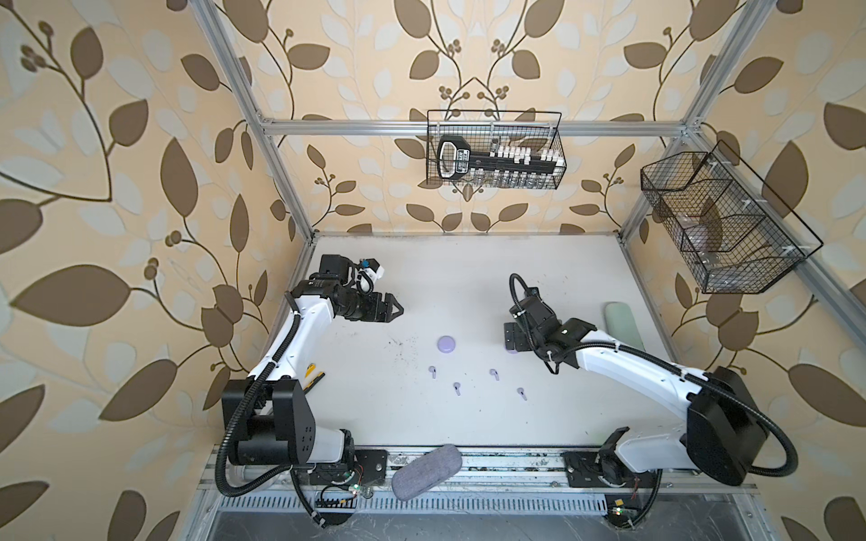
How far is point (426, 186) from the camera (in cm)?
110.5
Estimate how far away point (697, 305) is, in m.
0.919
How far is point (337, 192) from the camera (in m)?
1.128
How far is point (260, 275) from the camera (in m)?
0.978
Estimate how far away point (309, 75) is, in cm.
84.9
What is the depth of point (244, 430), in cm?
42.3
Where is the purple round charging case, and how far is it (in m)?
(446, 344), 0.941 m
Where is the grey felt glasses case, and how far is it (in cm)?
(440, 463), 72.8 cm
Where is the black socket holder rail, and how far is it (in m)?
(457, 159), 0.850 m
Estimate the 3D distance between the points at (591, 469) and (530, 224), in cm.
78.1
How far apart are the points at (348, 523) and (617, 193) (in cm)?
118.4
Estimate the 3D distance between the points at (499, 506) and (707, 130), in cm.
106.1
